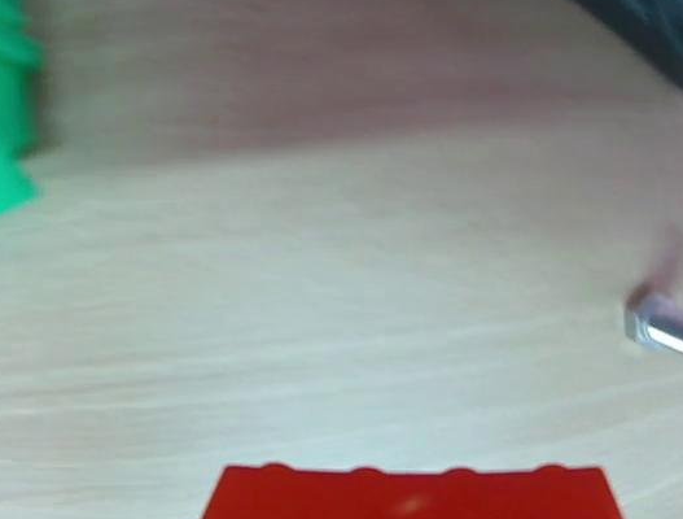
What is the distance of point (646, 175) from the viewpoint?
20.2 centimetres

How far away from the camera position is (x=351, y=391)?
0.664 ft

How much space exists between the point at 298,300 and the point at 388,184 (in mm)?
52

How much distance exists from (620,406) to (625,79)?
14.4 cm

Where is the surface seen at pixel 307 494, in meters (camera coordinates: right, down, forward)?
(-0.006, 0.035, 0.078)

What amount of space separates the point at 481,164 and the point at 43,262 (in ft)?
0.561

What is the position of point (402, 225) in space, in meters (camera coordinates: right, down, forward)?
(0.022, -0.012, 0.196)

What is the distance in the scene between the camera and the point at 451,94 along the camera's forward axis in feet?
0.628

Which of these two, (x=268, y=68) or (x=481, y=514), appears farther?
(x=268, y=68)

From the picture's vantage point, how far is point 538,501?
71mm

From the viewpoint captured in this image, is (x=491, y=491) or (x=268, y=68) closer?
(x=491, y=491)

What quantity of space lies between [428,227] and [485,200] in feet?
0.079

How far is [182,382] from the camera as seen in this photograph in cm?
19.6

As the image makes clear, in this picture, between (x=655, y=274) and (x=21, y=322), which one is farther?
(x=655, y=274)

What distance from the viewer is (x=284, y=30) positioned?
7.22 inches

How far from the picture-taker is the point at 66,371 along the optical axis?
0.628ft

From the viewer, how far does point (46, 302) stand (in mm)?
187
